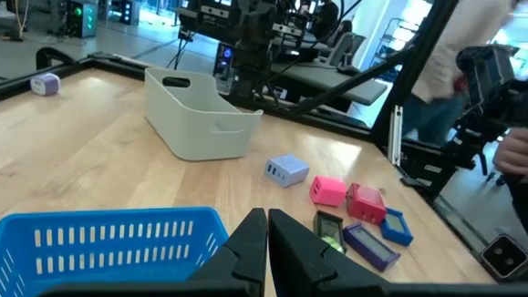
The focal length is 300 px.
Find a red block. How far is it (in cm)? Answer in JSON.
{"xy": [367, 208], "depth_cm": 41.2}
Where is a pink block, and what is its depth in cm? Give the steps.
Position in the image: (328, 188)
Opposite edges: (310, 188), (345, 193)
Apparent size = sqrt((345 - 310)**2 + (193 - 188)**2) = 35 px
Physical size ~ 5.0 cm
Distance = focal length * physical size / apparent size = 300 * 5.0 / 35 = 42.9 cm
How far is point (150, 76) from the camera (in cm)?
47.8
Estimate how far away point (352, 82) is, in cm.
71.6
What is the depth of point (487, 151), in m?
0.774
